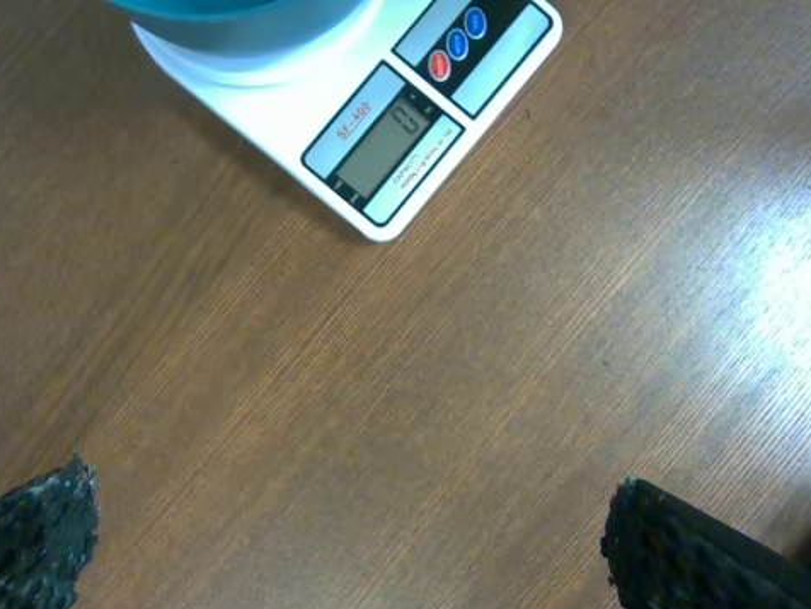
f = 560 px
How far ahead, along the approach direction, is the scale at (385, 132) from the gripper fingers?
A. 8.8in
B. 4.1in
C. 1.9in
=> A.
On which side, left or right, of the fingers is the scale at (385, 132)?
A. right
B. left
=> A.
